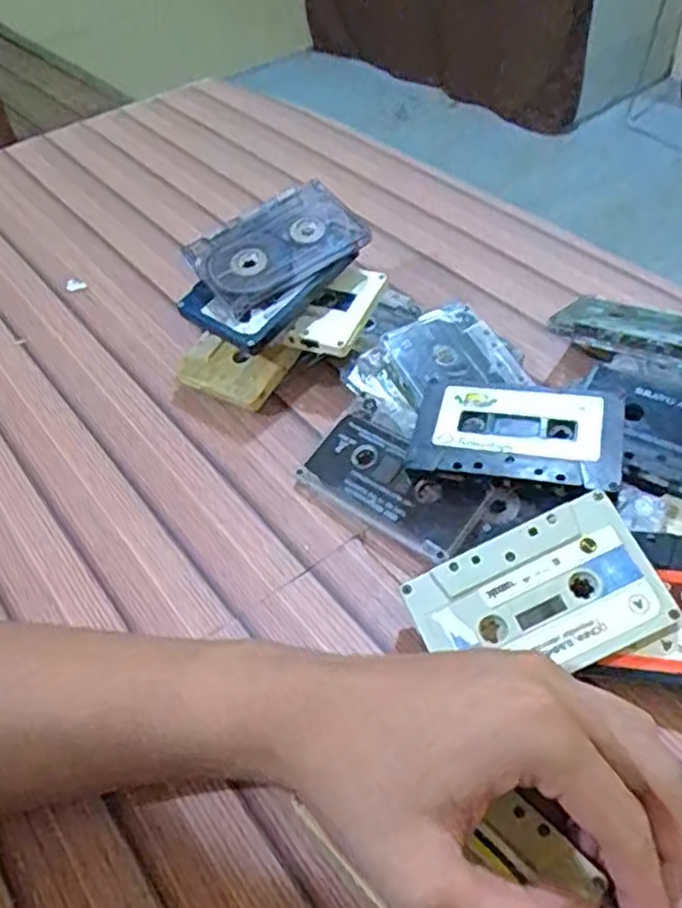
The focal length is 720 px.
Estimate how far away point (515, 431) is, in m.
0.352
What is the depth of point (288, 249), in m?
0.434
